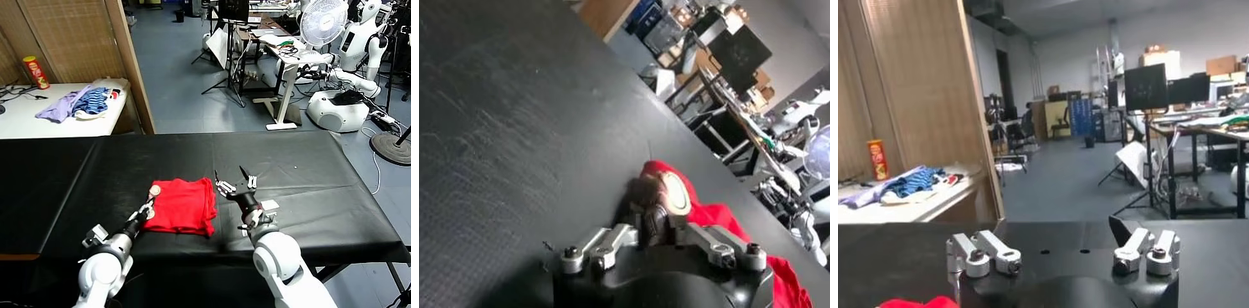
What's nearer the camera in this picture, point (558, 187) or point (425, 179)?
point (425, 179)

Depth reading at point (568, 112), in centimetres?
about 28.1 cm

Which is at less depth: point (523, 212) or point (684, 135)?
point (523, 212)

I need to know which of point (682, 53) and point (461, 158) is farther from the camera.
point (682, 53)

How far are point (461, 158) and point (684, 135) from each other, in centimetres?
about 42.8 cm

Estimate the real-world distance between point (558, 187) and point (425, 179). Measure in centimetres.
about 8.1 cm

